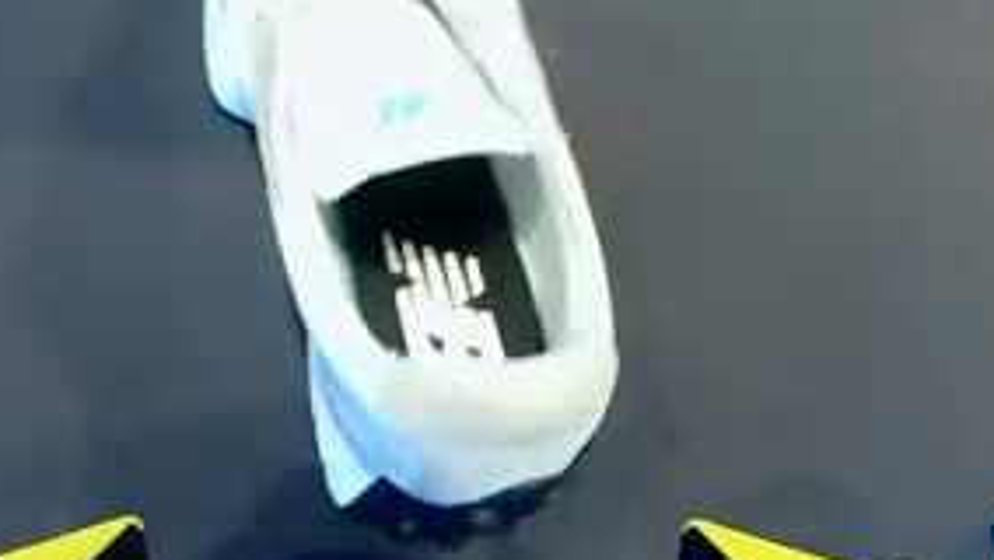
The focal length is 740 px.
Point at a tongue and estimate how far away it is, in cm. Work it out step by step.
Pixel: (393, 103)
Edges: (294, 115), (478, 71)
Span in the image = sqrt((478 - 294)^2 + (115 - 71)^2) = 189 px
Physical span: about 5.3 cm
Depth = focal length * physical span / span in the image = 740 * 5.3 / 189 = 20.8 cm
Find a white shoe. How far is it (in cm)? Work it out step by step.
Pixel: (362, 36)
Edges: (270, 204), (559, 119)
Span in the image = sqrt((559 - 270)^2 + (204 - 119)^2) = 301 px
Physical span: about 8.8 cm
Depth = focal length * physical span / span in the image = 740 * 8.8 / 301 = 21.6 cm
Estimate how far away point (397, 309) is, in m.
0.238
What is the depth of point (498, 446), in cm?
16.2
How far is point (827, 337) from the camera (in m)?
0.289
